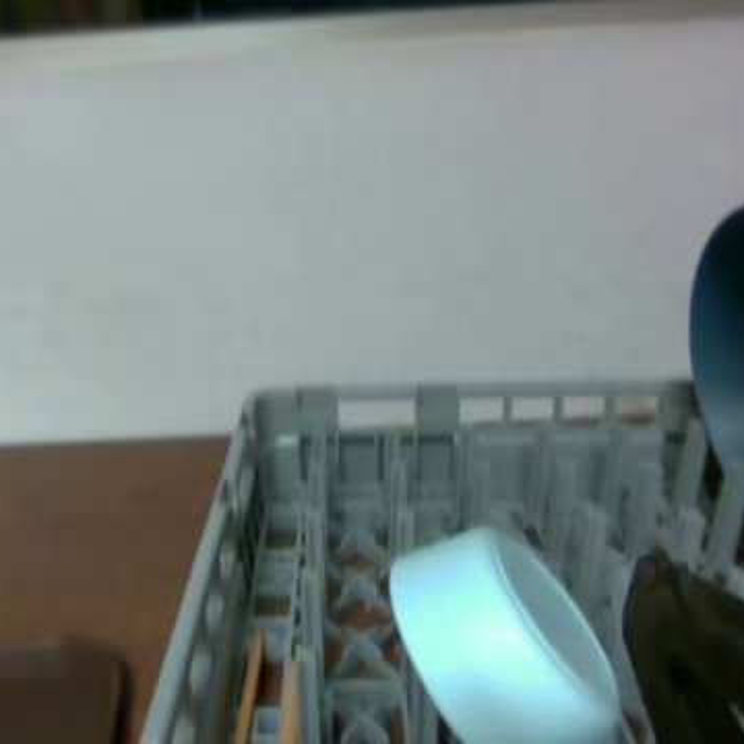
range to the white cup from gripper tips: 21.5 centimeters
